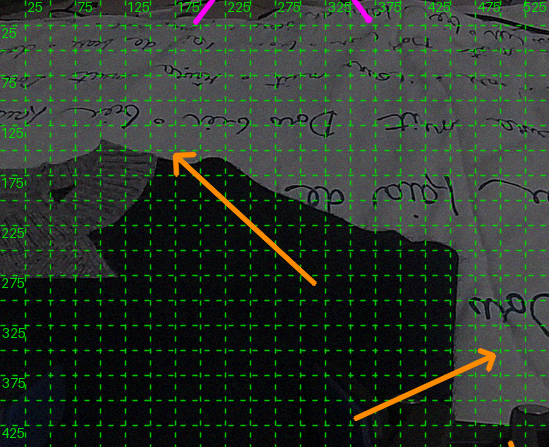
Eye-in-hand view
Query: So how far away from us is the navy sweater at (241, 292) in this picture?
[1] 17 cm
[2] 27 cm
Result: 1
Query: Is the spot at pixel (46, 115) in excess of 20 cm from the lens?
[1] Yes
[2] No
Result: 1
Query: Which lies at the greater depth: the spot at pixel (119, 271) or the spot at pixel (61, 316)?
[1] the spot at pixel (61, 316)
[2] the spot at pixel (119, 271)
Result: 2
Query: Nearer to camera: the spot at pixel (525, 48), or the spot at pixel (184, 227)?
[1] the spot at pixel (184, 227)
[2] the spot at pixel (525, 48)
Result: 1
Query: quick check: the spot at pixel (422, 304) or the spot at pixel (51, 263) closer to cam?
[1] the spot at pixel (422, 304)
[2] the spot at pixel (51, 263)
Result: 1
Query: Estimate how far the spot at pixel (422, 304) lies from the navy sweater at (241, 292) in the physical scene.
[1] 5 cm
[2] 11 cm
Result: 1
